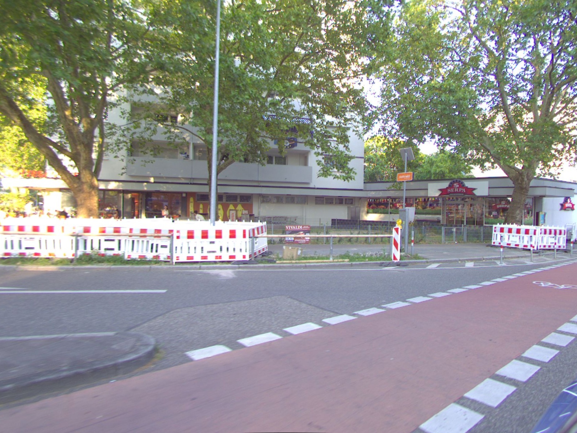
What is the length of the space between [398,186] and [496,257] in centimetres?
1415

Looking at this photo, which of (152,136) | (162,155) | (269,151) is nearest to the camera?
(152,136)

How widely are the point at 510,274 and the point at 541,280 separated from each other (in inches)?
40.1

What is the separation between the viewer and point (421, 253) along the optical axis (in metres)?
13.1

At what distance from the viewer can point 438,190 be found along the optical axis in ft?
91.4

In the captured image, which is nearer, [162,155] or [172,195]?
[162,155]

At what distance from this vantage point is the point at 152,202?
34049 mm

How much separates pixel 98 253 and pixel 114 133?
46.5 feet

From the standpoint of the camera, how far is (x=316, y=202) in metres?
32.4

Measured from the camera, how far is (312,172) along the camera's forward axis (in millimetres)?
31695

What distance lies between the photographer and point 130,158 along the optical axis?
89.6ft

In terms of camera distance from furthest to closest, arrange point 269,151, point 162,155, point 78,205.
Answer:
point 269,151 > point 162,155 > point 78,205

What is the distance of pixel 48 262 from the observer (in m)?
9.49

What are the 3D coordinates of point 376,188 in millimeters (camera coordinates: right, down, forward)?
(7647, -2347, 31078)

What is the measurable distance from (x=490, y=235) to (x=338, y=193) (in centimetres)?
1257

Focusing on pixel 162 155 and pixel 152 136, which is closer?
pixel 152 136

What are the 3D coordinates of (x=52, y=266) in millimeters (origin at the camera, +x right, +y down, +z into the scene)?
(-6102, 1241, 9257)

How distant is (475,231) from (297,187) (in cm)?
1398

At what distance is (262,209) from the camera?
101 ft

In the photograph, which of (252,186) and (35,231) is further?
(252,186)

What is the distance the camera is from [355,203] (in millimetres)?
33642

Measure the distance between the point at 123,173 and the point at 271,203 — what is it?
11884mm

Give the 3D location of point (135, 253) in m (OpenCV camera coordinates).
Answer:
(-4.36, 1.03, 10.20)
